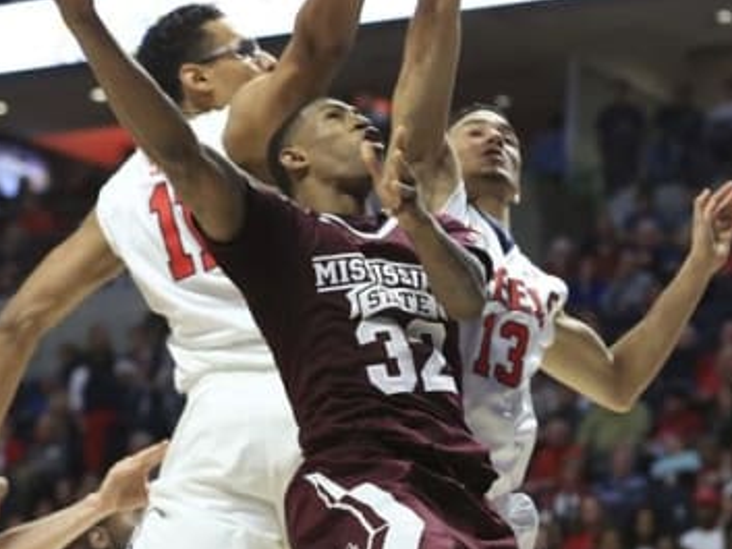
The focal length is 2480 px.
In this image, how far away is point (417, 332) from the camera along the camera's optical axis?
4800 mm

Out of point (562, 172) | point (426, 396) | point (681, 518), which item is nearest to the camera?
point (426, 396)

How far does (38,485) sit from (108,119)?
751 centimetres

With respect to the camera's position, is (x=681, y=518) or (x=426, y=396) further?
(x=681, y=518)

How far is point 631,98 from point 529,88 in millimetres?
1347

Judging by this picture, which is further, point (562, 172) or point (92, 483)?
point (562, 172)

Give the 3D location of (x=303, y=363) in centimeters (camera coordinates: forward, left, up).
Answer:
(475, 12, -17)

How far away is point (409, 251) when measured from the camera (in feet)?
16.0

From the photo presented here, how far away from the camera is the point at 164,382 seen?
58.8 feet

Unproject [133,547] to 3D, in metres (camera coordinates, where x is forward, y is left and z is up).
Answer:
(5.13, 0.48, -0.57)

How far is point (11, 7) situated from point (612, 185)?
4.93m

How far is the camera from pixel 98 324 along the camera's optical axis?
2039 cm

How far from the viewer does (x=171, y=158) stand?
4564mm

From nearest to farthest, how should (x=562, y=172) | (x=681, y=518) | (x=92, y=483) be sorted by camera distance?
(x=681, y=518), (x=92, y=483), (x=562, y=172)

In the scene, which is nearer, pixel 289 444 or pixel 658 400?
pixel 289 444

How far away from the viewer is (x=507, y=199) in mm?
5942

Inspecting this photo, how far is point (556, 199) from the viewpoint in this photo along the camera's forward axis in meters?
20.3

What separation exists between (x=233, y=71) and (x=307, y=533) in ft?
4.13

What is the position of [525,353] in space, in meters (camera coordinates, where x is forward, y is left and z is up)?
(5.55, -0.36, -0.18)

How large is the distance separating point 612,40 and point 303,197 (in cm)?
1630

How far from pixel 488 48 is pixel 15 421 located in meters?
5.36

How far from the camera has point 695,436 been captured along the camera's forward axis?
15339mm

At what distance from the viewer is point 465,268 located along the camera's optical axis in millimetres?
4697
